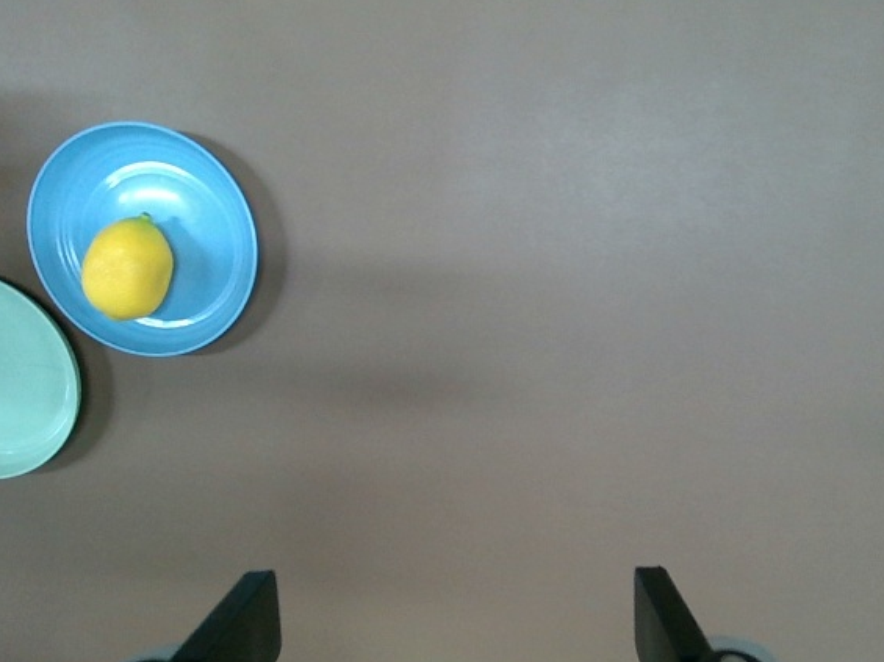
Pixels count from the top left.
Q: Would cropping away the right half of this picture keep the lemon seen at (127, 266) in view?
a. yes
b. no
A: a. yes
Q: If both were equally far from the lens, would the blue plate seen at (121, 169) block more of the view behind it than the lemon seen at (127, 266)?
a. no
b. yes
A: b. yes
Q: Suppose a drawer is sized exactly for the blue plate seen at (121, 169). Could the lemon seen at (127, 266) go in it?
a. yes
b. no
A: a. yes
